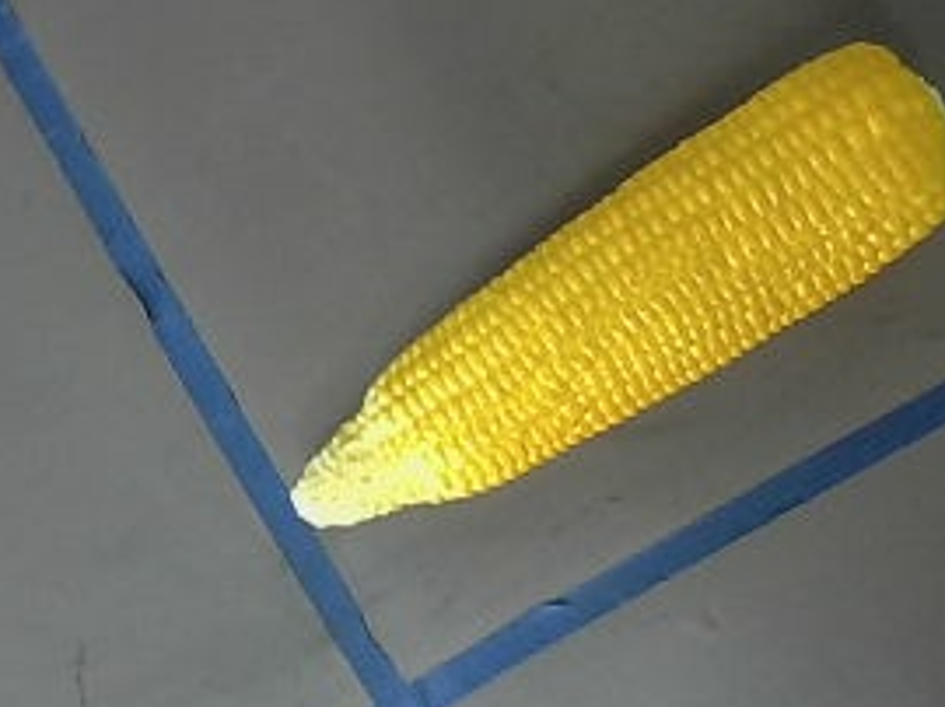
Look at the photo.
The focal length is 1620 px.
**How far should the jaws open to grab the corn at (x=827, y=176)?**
Probably around 4.6cm.

